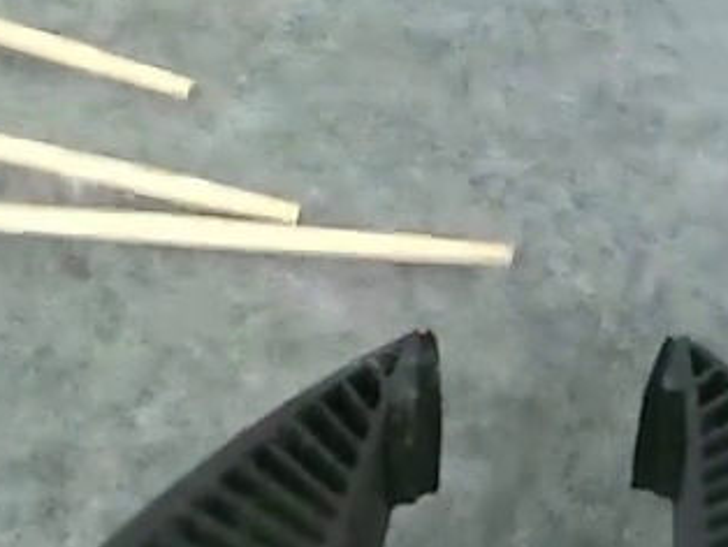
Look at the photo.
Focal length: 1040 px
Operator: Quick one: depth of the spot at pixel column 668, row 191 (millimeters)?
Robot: 227
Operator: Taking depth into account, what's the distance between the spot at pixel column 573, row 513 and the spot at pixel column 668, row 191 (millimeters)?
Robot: 76
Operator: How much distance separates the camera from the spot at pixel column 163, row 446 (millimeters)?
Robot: 196
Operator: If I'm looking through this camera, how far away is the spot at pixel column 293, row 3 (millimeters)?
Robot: 247
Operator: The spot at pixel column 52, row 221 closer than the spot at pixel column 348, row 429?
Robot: no
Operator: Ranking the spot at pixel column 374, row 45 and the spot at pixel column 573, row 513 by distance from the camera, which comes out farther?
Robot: spot at pixel column 374, row 45
